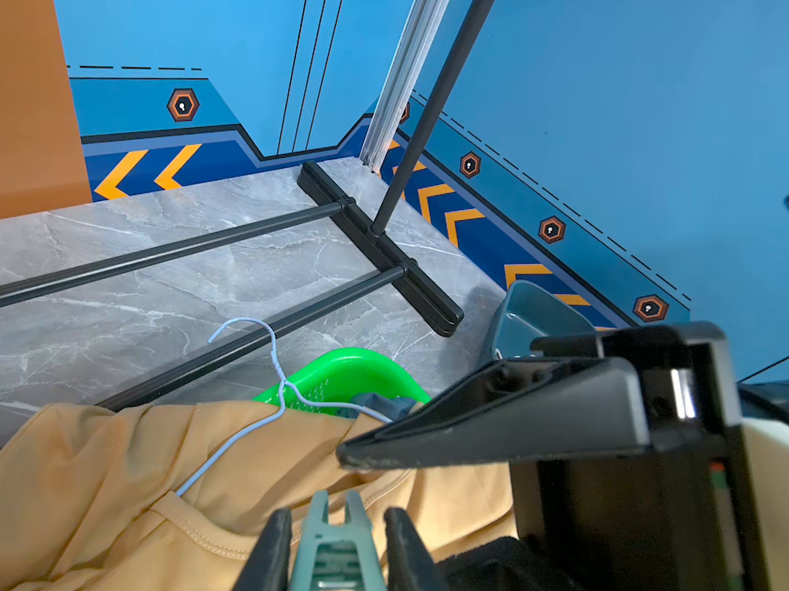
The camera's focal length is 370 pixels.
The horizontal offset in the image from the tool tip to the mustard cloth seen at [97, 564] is 13.2 centimeters to the left.
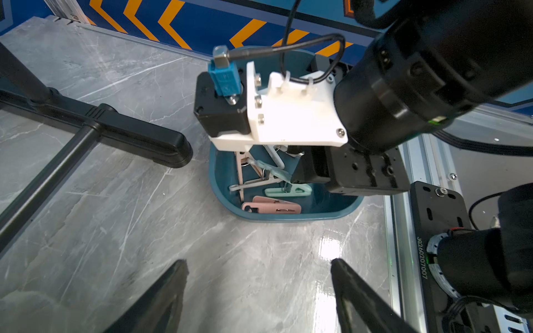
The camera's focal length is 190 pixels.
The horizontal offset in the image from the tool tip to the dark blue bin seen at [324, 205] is 8.1 centimeters to the right.
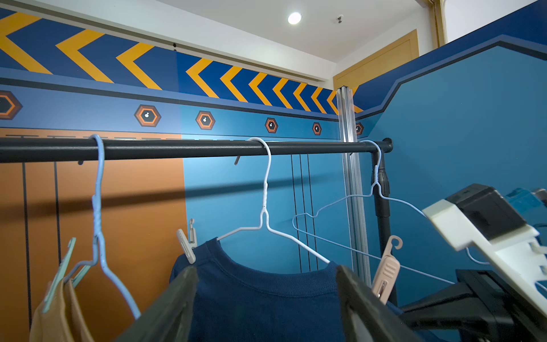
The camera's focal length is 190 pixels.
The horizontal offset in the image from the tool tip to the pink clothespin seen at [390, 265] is 12.0 centimeters to the right.
